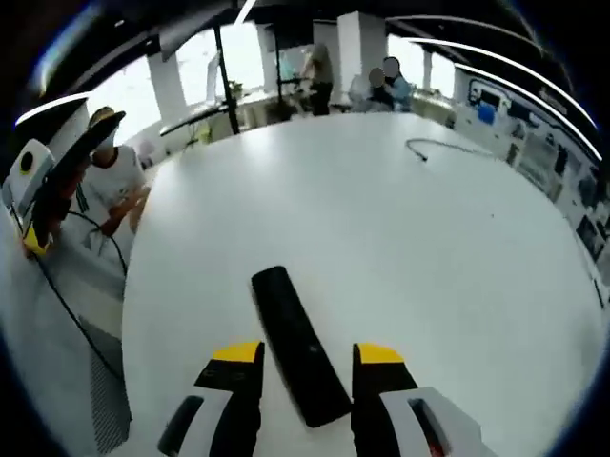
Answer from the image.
Prompt: the depth at the spot at pixel 233,202?
Response: About 301 millimetres.

Prompt: In terms of distance from the camera, does the spot at pixel 297,229 exceed the spot at pixel 246,97? True or false?
Response: False.

Prompt: Camera distance of the spot at pixel 331,85?
Response: About 1768 millimetres.

Prompt: How much distance separates the camera from the spot at pixel 426,331?
Response: About 147 millimetres.

